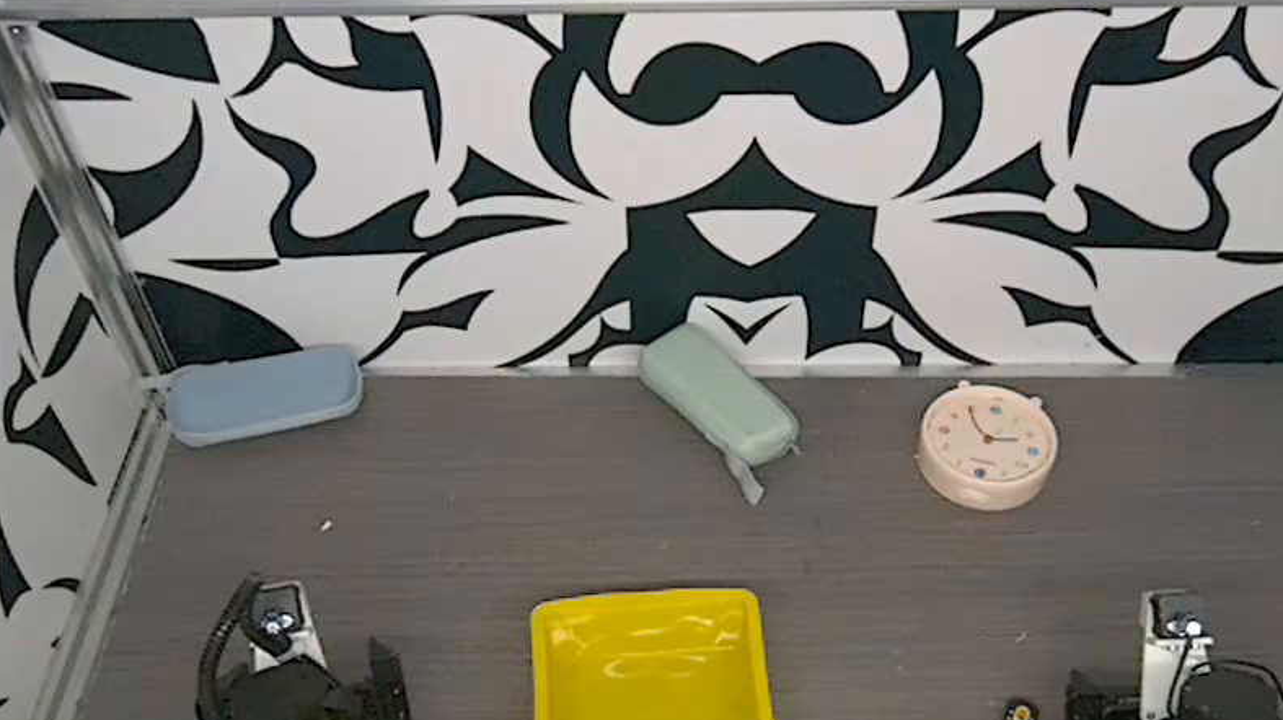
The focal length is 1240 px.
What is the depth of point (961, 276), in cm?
119.3
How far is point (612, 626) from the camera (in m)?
1.038
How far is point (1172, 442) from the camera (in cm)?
121.9
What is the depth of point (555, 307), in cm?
122.2
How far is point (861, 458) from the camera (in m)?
1.171
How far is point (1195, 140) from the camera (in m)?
1.093
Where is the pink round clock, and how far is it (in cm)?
(983, 448), 114.3 cm
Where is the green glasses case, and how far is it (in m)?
(750, 430), 1.154 m
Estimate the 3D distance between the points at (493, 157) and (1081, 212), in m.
0.542
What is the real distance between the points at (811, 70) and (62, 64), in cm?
61.6
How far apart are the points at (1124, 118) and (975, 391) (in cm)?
27.4
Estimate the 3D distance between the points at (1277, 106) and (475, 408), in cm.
77.3
